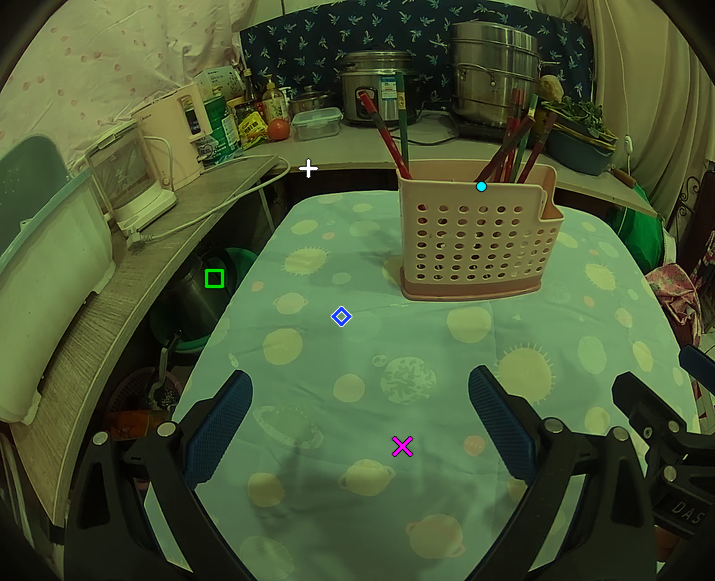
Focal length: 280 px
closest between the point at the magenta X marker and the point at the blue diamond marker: the point at the magenta X marker
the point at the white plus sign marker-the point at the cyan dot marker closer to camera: the point at the cyan dot marker
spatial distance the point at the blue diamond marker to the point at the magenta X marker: 15.9 cm
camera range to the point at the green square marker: 58.4 cm
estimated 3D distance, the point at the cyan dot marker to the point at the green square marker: 58.4 cm
